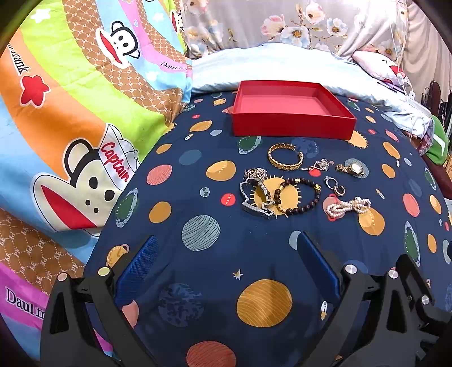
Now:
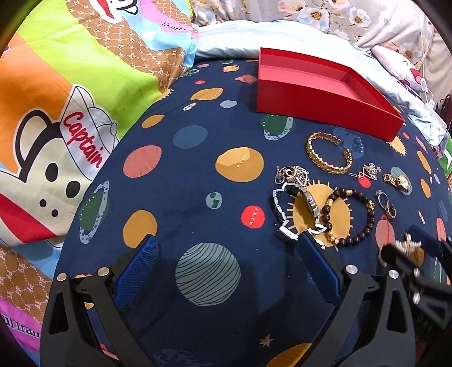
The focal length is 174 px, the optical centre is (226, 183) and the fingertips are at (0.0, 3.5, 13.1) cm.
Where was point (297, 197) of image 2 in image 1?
[257, 186]
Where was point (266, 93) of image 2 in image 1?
[240, 123]
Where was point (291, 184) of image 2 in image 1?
[251, 178]
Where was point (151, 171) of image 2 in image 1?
[166, 180]
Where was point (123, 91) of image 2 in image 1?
[141, 128]
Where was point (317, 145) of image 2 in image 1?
[276, 152]
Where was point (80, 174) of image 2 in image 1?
[114, 186]
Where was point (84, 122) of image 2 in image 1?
[116, 150]
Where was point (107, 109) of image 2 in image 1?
[131, 141]
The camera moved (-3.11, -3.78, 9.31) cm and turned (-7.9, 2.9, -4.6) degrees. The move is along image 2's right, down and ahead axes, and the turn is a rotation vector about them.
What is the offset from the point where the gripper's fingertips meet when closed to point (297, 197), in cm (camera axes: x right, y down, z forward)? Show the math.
Same point in image 1: (257, 186)
Lens distortion: too large to triangulate
Estimated depth ~ 14.6 cm
Right of the camera ~ 6.4 cm
Down from the camera ~ 1.2 cm
From the fingertips = (right, down, depth) - fingertips = (6.4, 1.2, 14.6) - (0.0, 3.5, 13.1) = (6.4, -2.3, 1.5) cm
Between the fingers? no
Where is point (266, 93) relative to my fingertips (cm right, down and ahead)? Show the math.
Same point in image 1: (240, 123)
Lens distortion: too large to triangulate
Estimated depth ~ 18.9 cm
Right of the camera ~ 5.0 cm
Down from the camera ~ -11.0 cm
From the fingertips = (right, down, depth) - fingertips = (5.0, -11.0, 18.9) - (0.0, 3.5, 13.1) = (5.0, -14.5, 5.8) cm
Between the fingers? no
